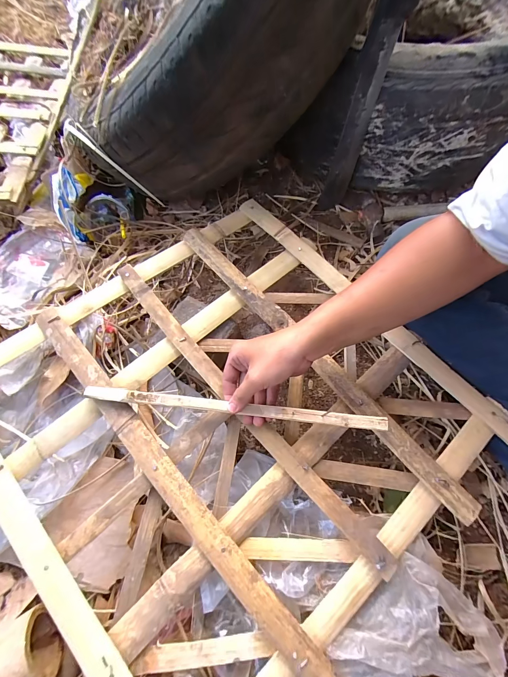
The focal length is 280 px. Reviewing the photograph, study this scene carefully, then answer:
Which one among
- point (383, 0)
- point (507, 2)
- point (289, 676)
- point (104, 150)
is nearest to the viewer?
point (289, 676)

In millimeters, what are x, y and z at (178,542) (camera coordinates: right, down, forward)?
(-97, 262, 365)

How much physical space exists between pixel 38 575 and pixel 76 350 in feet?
0.789

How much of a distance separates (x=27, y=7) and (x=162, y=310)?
108.9cm

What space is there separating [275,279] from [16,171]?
20.16 inches

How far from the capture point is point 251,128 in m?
0.395

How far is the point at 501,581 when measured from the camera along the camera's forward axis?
1.152 ft

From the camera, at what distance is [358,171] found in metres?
0.506

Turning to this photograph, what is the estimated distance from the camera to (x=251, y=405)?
33.6cm

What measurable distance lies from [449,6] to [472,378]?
81.4cm

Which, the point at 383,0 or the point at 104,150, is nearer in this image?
the point at 383,0

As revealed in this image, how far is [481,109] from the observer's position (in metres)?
0.407

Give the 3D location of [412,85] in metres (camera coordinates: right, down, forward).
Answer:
(0.223, -0.357, 0.400)

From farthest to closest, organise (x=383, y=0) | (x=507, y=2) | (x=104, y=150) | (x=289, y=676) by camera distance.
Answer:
(x=507, y=2) > (x=104, y=150) > (x=383, y=0) > (x=289, y=676)

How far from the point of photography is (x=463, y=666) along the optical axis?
0.890 feet

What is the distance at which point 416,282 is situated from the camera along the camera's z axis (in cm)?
29.4

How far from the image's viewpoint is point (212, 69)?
0.335 metres

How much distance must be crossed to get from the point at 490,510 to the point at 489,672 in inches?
6.51

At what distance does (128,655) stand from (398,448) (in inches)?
13.91

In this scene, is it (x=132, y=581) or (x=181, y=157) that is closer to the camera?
(x=132, y=581)

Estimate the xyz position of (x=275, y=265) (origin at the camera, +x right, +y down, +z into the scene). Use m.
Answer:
(0.034, -0.112, 0.440)

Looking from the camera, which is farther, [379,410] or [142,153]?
[142,153]

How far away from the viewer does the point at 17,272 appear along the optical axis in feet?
1.796
